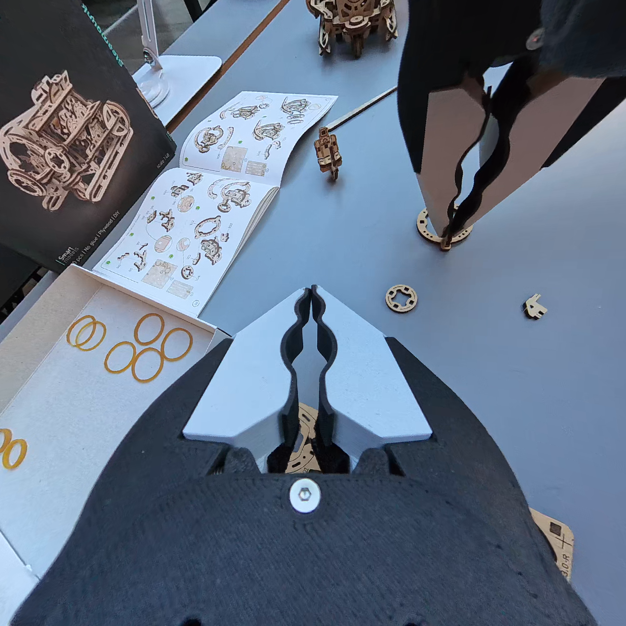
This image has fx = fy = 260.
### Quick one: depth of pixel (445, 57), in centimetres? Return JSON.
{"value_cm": 10.4}

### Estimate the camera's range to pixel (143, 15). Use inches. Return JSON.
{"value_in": 13.9}

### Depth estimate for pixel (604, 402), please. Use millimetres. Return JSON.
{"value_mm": 144}

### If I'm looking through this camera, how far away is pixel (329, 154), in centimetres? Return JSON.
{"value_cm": 24.7}

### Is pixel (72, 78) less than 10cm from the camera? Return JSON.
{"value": false}

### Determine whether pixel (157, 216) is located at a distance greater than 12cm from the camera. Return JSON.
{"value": true}

